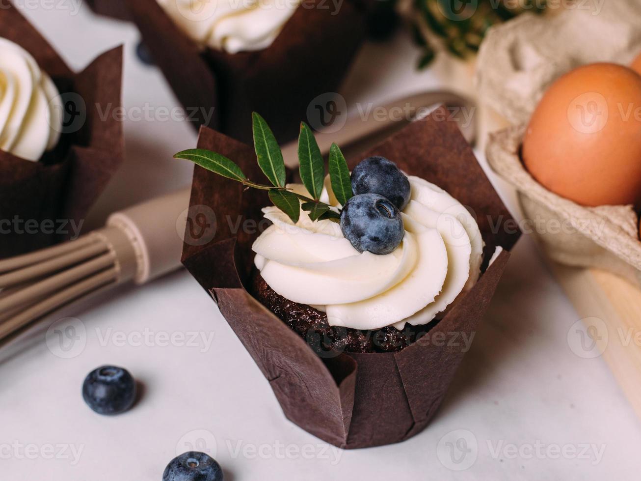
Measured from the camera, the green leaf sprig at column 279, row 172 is 274 mm away.
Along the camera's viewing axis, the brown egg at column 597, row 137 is 304 mm out.
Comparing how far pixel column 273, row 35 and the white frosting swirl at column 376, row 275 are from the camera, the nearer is the white frosting swirl at column 376, row 275.
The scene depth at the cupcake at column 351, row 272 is 265 mm.
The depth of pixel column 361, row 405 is 274 mm.
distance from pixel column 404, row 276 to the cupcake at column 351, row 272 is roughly 15 mm
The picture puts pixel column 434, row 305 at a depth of 270 mm.
